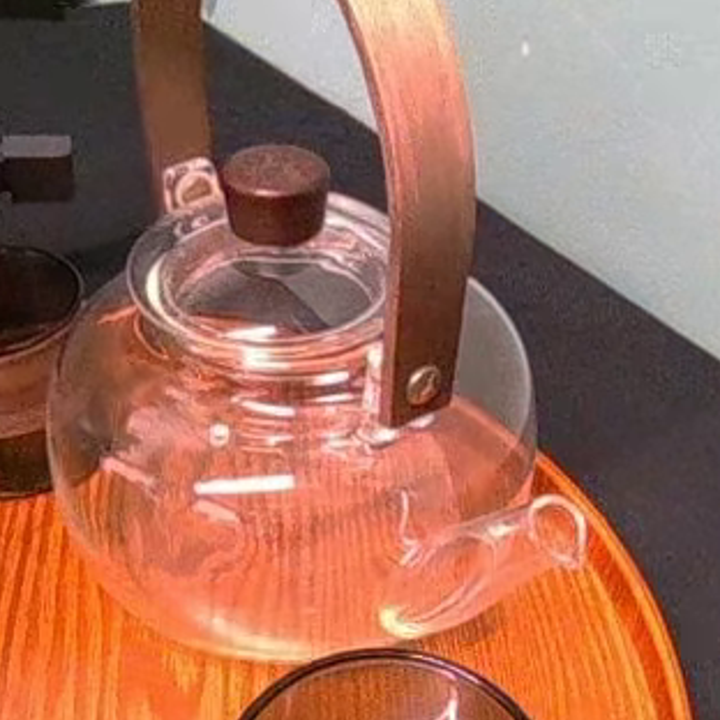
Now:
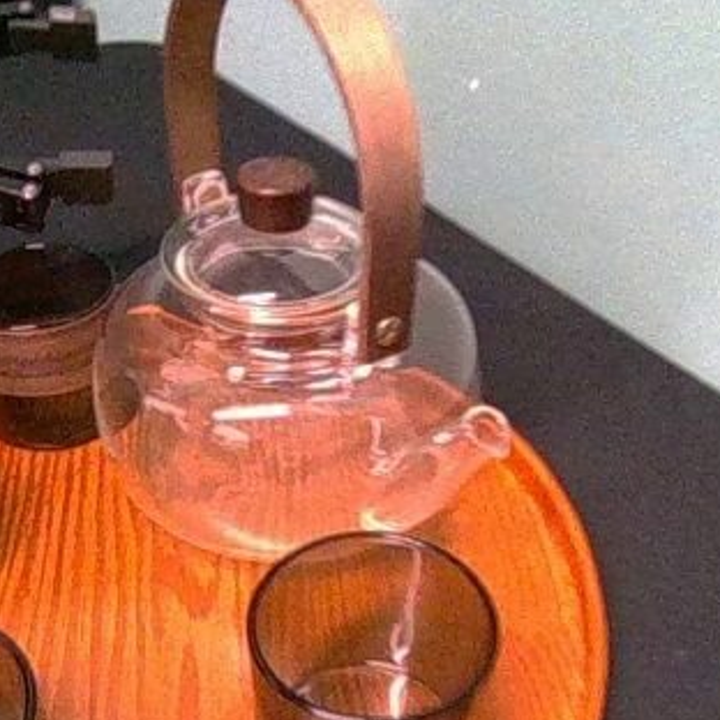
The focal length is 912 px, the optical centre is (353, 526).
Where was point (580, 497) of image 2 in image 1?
[655, 568]
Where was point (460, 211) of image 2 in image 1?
[506, 199]
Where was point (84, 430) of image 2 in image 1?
[47, 477]
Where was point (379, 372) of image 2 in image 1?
[410, 433]
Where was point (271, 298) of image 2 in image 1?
[269, 334]
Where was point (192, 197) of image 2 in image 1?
[174, 192]
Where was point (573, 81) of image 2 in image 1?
[648, 45]
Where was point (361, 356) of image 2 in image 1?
[386, 416]
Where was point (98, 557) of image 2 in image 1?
[55, 645]
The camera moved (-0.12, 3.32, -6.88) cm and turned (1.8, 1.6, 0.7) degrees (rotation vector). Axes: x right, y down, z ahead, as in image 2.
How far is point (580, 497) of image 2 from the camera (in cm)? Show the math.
In image 1: (655, 568)
Lens distortion: small
Corrected for the turn = (655, 568) rotated by (-1.8, -1.6, -0.7) degrees = (628, 593)
Disparity in y = 593 - 497 = 96 px
Pixels from centre = 593 - 526 = 67 px
Depth = (focal length * move down - pixels from centre * move ahead) / disparity = (912 * 3.32 - 67 * (-6.88)) / 96 = (3027.84 - (-460.96)) / 96 = 3488.8 / 96 = 36.3 cm
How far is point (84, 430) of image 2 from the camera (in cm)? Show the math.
In image 1: (47, 477)
Lens distortion: small
Corrected for the turn = (47, 477) rotated by (-1.8, -1.6, -0.7) degrees = (18, 509)
Disparity in y = 509 - 430 = 79 px
Pixels from centre = 509 - 526 = -17 px
Depth = (focal length * move down - pixels from centre * move ahead) / disparity = (912 * 3.32 - (-17) * (-6.88)) / 79 = (3027.84 - 116.96) / 79 = 2910.88 / 79 = 36.8 cm
